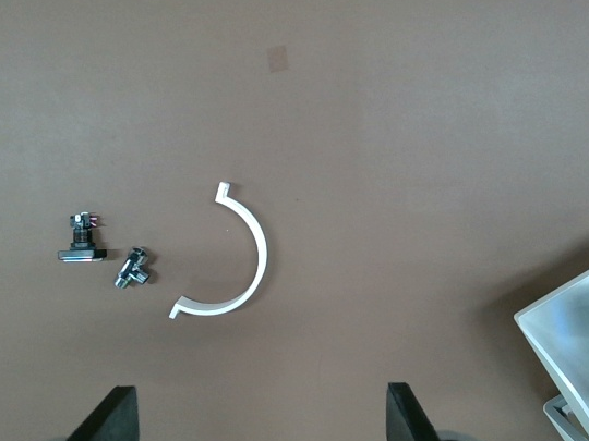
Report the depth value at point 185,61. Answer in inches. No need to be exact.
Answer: around 21 inches
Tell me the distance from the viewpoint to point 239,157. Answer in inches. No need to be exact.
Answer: around 21 inches
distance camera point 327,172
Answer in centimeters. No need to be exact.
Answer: around 54 centimeters
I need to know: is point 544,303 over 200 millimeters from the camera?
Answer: yep
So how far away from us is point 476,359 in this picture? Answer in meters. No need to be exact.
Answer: around 0.55 meters
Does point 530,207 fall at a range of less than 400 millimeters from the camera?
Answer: nope
